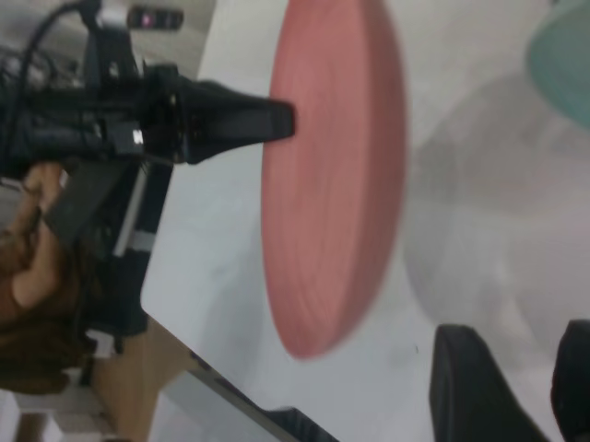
1. Taking 10in as the threshold, is the surface at 414,160 beyond it from the camera?
A: Yes B: No
A
2. Who's farther from the camera here, the surface at 47,284 or the surface at 102,85?
A: the surface at 47,284 B: the surface at 102,85
A
3. So how far away from us is the surface at 192,343 in this picture?
A: 16.7in B: 29.1in C: 9.6in
B
4. Distance of the surface at 273,366 from the lens?
A: 23.0in B: 5.7in C: 11.5in D: 46.1in
A
5. is the surface at 18,235 behind the surface at 412,200 depth-wise
A: Yes B: No
A
6. How far is the surface at 47,284 from the surface at 192,343?
A: 27.3in B: 88.4in C: 49.1in
C
7. If I drew a straight line from the surface at 102,85 to the surface at 412,200, how long would it be?
A: 10.2in B: 15.5in
A
